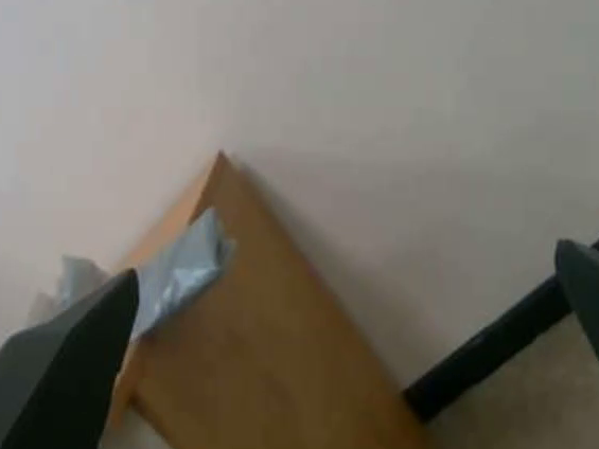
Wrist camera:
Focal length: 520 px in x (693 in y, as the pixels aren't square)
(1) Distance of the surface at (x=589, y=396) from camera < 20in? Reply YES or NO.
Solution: NO
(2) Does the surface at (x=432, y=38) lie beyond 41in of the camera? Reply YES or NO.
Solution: NO
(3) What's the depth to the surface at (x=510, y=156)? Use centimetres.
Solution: 62.4cm
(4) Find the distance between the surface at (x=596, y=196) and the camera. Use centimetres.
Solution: 63.4cm
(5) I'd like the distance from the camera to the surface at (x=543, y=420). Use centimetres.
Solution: 63.4cm
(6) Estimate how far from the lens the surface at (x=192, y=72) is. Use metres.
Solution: 0.622m
